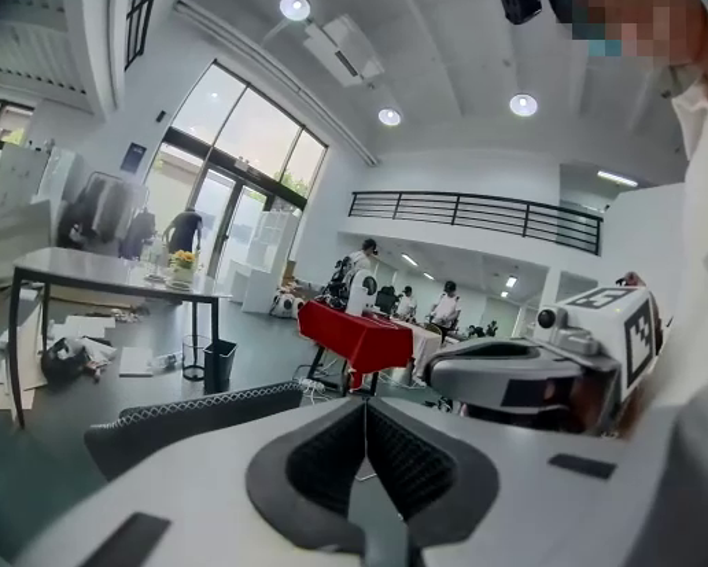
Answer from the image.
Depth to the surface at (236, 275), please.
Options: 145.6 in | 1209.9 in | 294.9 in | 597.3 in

145.6 in

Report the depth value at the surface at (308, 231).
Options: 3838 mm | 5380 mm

5380 mm

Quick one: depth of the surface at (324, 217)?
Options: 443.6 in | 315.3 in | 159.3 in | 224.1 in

224.1 in

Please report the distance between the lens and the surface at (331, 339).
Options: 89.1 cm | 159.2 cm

159.2 cm

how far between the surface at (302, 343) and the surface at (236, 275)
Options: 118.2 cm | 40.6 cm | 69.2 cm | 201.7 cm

201.7 cm

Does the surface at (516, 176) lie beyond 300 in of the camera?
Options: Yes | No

No

